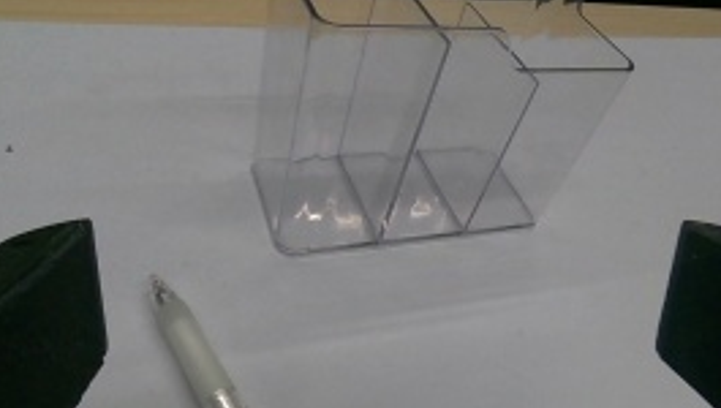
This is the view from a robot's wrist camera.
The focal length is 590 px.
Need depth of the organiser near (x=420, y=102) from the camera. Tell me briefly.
205 mm, roughly.
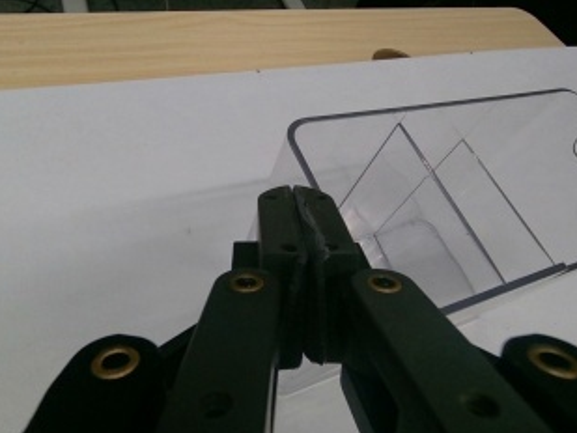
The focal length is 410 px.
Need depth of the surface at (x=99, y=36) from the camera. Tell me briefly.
281 mm, roughly.
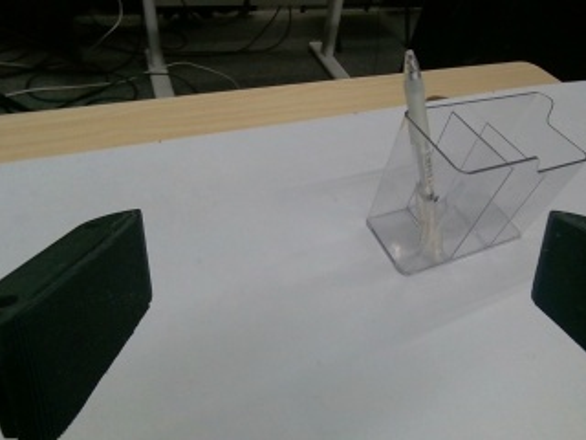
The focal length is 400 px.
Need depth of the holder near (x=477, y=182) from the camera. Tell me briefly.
218 mm, roughly.
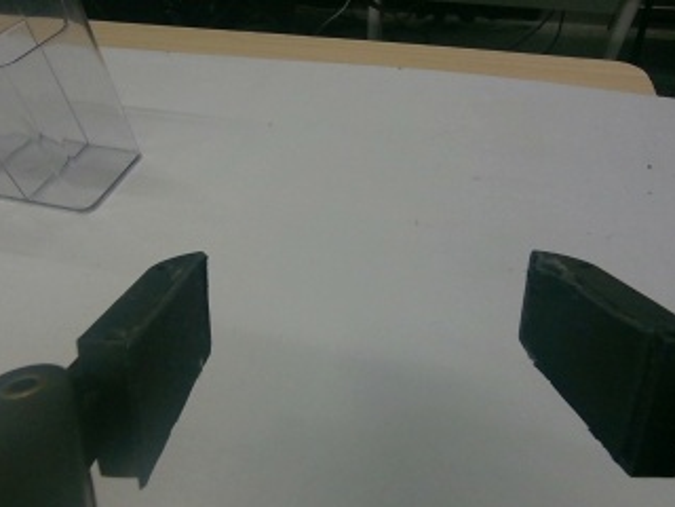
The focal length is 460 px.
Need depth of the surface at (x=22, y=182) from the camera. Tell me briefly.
260 mm, roughly.
